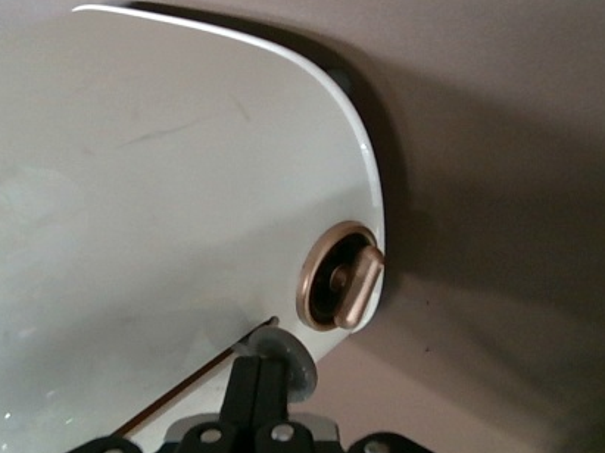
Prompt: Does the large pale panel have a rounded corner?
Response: Yes, the large pale panel has a rounded corner.

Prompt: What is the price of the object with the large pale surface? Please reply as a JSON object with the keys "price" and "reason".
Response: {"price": null, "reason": "The price cannot be determined from the photo."}

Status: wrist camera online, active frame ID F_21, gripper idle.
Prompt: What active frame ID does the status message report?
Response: Frame ID F_21.

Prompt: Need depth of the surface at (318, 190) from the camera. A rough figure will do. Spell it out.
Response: eighteen centimetres

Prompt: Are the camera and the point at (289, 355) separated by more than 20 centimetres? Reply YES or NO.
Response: NO

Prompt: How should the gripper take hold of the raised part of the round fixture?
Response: It should grasp the raised bar gently by its two long sides.

